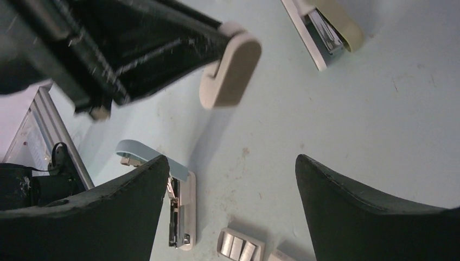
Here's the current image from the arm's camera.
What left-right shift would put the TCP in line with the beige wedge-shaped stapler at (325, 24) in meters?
Right: 0.099 m
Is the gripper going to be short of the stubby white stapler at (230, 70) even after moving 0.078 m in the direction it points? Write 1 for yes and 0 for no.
0
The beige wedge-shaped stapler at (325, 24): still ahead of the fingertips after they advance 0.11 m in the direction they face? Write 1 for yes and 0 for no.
1
